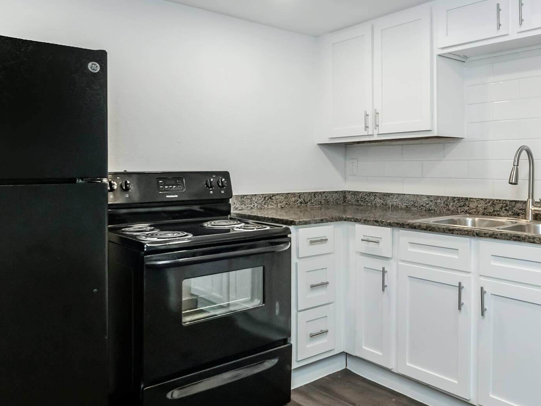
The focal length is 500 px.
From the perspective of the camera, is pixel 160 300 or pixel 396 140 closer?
pixel 160 300

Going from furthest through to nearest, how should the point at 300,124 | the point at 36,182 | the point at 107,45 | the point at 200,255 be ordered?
the point at 300,124 → the point at 107,45 → the point at 200,255 → the point at 36,182

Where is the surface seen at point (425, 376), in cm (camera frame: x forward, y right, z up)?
(248, 79, -89)

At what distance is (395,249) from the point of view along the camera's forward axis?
2628mm

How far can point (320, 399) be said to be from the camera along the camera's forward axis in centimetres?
265

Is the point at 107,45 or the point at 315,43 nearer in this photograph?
the point at 107,45

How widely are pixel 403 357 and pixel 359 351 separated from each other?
0.34 meters

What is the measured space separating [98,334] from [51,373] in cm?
19

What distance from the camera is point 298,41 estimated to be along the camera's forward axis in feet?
11.6

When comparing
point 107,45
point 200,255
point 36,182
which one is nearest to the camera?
point 36,182

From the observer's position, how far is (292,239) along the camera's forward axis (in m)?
2.76

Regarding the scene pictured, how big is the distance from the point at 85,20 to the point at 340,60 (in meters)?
1.60

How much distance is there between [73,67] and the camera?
6.07 ft

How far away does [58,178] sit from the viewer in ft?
6.04

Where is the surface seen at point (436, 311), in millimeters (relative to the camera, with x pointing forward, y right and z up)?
(2423, 831, -545)

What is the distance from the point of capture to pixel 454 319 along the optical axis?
2332 mm

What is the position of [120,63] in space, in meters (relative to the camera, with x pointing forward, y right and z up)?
(2.80, -0.80, 0.76)

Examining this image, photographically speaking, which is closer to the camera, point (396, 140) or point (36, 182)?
point (36, 182)

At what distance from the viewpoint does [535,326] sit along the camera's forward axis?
2001mm

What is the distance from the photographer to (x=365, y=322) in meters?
2.84

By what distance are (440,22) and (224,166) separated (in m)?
1.56

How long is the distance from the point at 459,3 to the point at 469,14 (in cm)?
9

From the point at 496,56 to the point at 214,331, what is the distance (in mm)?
2143
